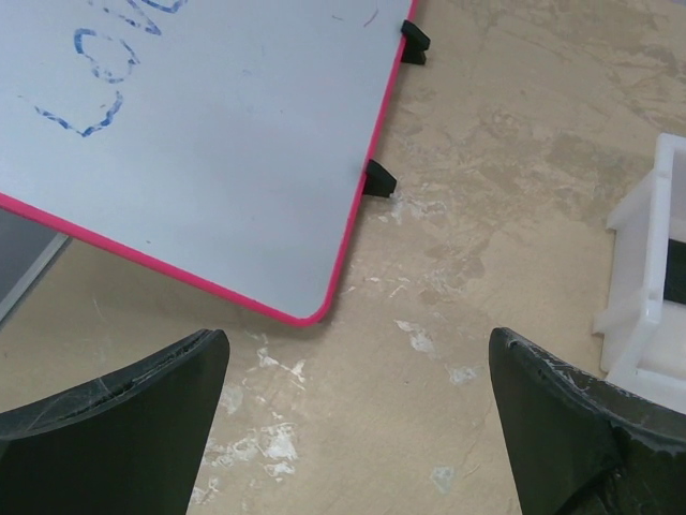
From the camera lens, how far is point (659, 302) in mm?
255

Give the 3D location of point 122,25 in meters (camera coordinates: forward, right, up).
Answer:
(0.257, -0.118, 0.125)

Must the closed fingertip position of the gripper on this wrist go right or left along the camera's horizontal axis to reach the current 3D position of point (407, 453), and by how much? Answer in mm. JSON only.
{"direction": "right", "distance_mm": 40}

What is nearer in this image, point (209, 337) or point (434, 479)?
point (209, 337)

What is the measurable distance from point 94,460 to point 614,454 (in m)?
0.086

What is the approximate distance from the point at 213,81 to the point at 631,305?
29.5cm

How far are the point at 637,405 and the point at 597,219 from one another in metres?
0.327

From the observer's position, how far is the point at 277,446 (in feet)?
1.030

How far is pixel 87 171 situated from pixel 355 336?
19.7 cm

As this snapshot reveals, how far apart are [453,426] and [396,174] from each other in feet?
0.674

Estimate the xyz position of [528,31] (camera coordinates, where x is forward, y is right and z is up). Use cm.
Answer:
(44.6, 18.7, 22.6)

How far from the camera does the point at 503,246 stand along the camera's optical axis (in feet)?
1.176

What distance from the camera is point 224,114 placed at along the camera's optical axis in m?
0.291

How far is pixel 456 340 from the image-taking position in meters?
0.332

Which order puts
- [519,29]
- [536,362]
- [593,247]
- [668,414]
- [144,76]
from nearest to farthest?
1. [668,414]
2. [536,362]
3. [144,76]
4. [593,247]
5. [519,29]

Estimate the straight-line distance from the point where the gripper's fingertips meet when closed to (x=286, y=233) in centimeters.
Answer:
17.4

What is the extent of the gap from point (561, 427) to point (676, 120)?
0.433m

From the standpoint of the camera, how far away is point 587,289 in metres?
0.340

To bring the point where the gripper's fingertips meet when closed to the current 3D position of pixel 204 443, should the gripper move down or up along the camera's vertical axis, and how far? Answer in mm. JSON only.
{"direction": "down", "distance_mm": 26}

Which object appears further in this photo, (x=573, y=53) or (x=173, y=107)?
(x=573, y=53)

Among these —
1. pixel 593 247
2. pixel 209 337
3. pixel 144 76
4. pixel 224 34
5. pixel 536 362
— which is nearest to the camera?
pixel 536 362

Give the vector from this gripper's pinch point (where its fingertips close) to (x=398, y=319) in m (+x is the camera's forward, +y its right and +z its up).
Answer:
(0.193, 0.037, -0.020)

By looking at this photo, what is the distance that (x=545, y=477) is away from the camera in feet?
0.314

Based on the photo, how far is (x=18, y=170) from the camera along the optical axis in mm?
221

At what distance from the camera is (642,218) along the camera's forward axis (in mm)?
308

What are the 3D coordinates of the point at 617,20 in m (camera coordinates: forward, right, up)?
(0.446, 0.280, 0.241)

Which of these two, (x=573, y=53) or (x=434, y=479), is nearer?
(x=434, y=479)
